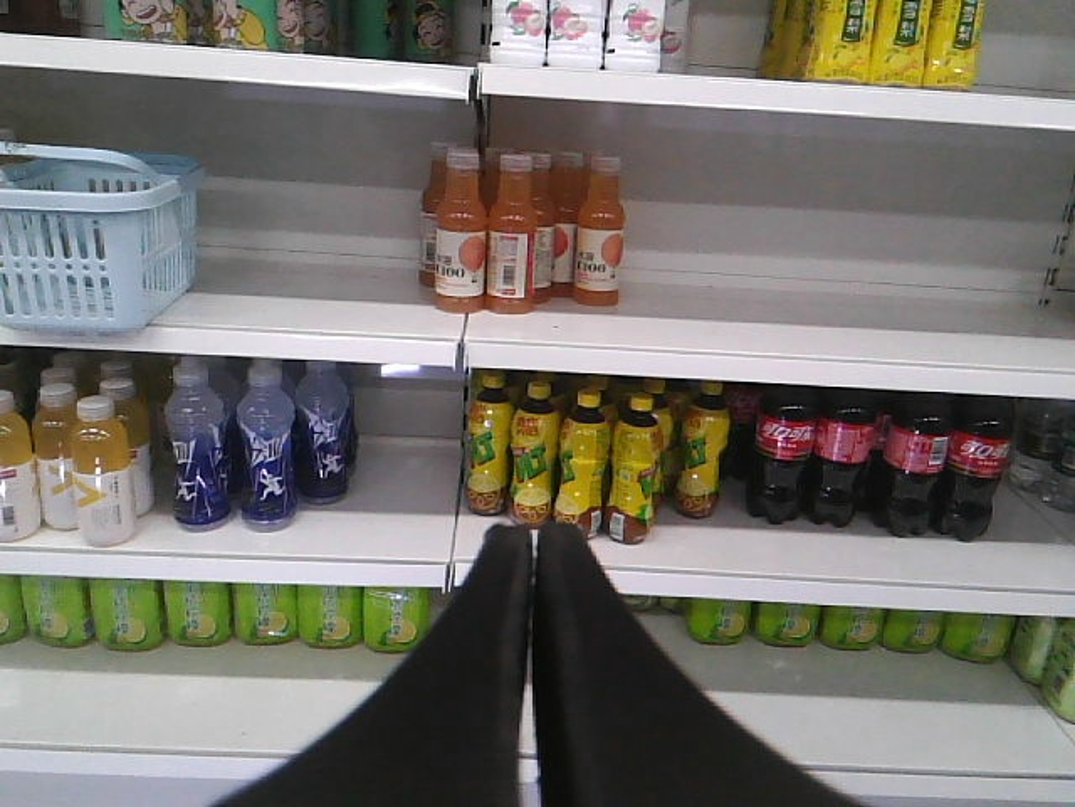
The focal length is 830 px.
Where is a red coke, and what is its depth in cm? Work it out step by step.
Location: (781, 432)
Opposite edges: (755, 450), (808, 458)
Span in pixels = sqrt((808 - 755)**2 + (458 - 450)**2) = 54 px
True span ~ 7.4 cm
Depth = focal length * true span / span in pixels = 830 * 7.4 / 54 = 113.7 cm
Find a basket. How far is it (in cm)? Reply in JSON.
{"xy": [98, 247], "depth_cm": 85.7}
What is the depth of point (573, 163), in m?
1.135
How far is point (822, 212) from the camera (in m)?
1.260
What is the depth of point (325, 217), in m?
1.249
